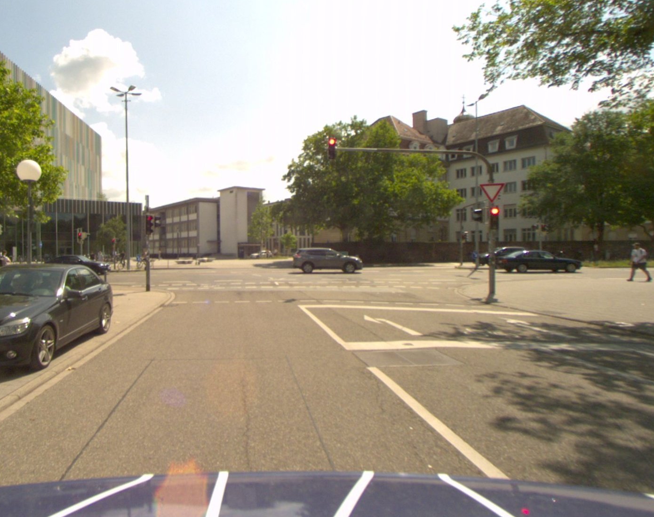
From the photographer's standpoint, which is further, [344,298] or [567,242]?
[567,242]

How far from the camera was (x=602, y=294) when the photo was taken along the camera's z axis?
1673 centimetres

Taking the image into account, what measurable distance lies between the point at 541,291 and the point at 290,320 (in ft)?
38.1

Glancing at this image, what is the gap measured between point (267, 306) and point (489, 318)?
573 centimetres

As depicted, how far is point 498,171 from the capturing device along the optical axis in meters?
69.4

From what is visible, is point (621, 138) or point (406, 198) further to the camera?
point (621, 138)

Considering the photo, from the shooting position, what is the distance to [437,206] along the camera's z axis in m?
47.2

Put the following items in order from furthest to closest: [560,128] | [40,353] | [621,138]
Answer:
[560,128] → [621,138] → [40,353]

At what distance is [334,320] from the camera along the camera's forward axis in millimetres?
10383

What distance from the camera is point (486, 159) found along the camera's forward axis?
7048 cm

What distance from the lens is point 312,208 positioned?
45728 millimetres

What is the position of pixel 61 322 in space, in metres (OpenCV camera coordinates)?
(-3.96, 0.97, 5.69)

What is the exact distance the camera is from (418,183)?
4599cm

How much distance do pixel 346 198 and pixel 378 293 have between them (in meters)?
28.8

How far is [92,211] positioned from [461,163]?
59356 mm

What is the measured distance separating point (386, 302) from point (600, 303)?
5885mm

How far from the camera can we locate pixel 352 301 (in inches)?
562

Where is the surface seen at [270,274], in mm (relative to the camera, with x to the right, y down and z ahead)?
(-3808, 1048, 27429)

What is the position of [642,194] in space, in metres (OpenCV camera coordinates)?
(30.66, -6.47, 52.71)

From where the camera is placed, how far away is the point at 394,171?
48.6m

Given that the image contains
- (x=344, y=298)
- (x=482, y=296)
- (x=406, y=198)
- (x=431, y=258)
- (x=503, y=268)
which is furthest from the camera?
(x=431, y=258)

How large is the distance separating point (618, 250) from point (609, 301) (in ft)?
162

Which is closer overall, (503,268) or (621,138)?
(503,268)
